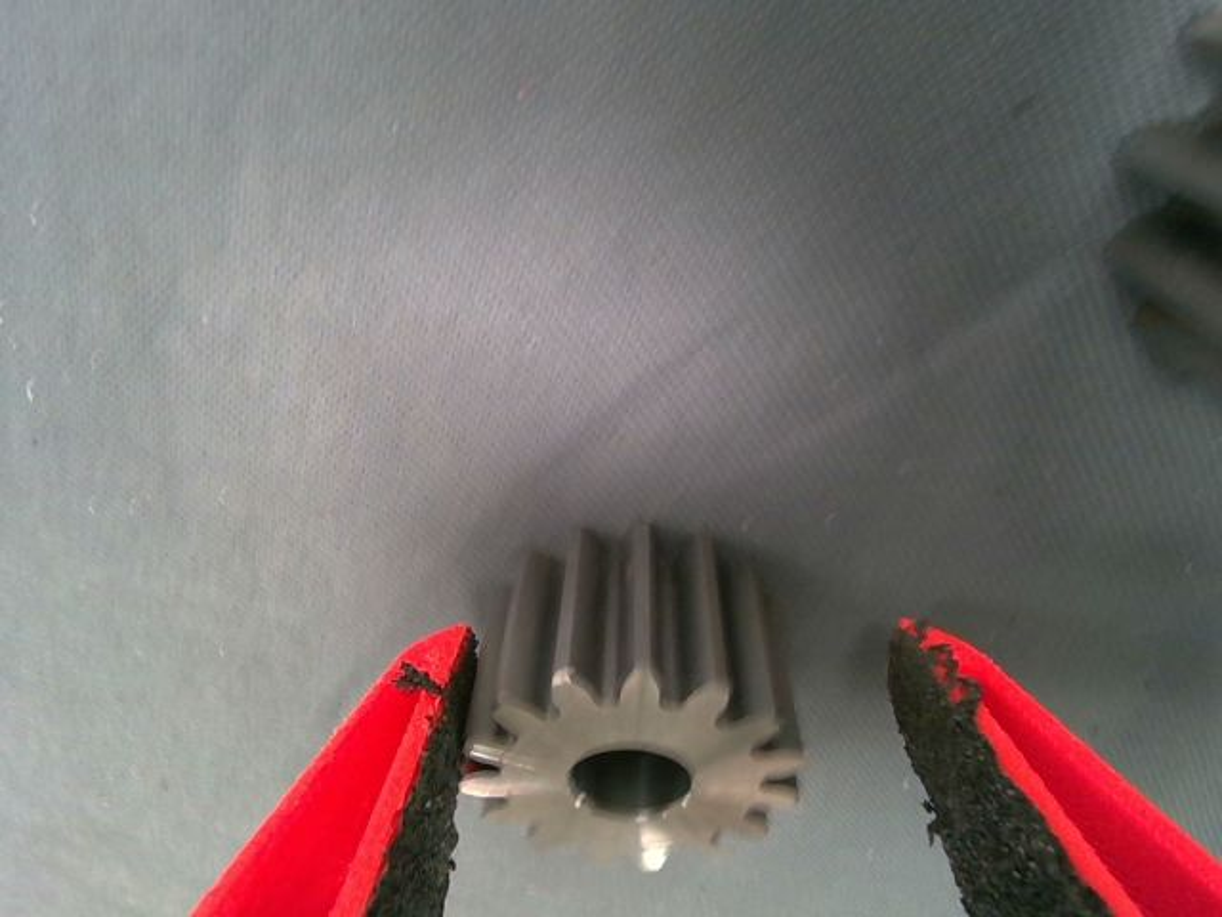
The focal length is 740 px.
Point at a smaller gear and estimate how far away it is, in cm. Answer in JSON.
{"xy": [642, 736], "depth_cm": 7.8}
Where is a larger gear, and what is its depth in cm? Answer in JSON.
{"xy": [1180, 241], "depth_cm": 7.2}
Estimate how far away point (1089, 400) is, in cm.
8.4
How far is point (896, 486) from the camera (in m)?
0.091
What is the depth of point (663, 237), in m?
0.077
